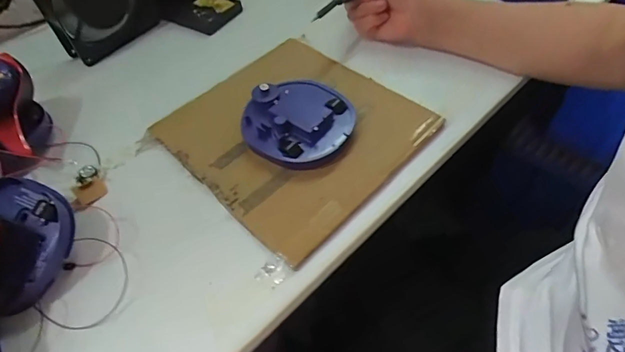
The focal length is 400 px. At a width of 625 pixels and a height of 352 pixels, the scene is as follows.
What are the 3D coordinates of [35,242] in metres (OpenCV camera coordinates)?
(-0.226, 0.054, 0.325)

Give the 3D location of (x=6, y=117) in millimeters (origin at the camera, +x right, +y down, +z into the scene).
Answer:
(-293, -56, 381)

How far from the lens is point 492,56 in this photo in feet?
1.466

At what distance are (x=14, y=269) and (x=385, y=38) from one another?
443 millimetres

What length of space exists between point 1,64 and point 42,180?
0.398ft

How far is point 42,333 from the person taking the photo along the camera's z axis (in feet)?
0.972

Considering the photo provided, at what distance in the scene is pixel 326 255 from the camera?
0.327 metres

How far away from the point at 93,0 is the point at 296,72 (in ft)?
0.900

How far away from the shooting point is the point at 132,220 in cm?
35.6

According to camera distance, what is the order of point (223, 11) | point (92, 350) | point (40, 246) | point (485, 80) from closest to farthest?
point (92, 350) → point (40, 246) → point (485, 80) → point (223, 11)

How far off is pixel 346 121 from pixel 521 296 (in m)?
0.222

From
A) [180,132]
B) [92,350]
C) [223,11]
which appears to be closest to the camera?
[92,350]

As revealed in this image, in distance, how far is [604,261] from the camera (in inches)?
9.03

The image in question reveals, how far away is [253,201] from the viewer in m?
0.355

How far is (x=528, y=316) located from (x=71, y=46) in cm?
57.2

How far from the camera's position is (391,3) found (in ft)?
1.536

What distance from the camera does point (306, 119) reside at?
0.382 meters

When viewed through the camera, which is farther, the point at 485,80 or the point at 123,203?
the point at 485,80

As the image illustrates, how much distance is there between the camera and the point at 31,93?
0.418 meters

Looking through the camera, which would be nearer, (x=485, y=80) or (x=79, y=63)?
(x=485, y=80)

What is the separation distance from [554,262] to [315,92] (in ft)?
0.912

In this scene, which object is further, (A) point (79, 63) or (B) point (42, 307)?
(A) point (79, 63)

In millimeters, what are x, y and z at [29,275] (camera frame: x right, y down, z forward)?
(-221, 78, 311)
